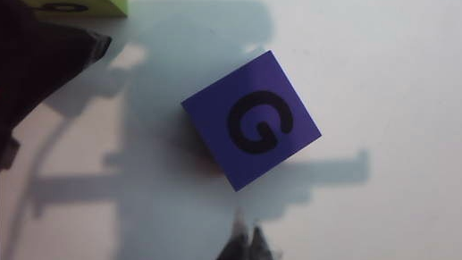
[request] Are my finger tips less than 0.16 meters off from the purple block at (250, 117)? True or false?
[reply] true
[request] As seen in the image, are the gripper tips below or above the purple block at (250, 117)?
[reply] below
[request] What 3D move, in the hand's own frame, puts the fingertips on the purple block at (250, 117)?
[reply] left 0.011 meters / down 0.038 meters / forward 0.095 meters
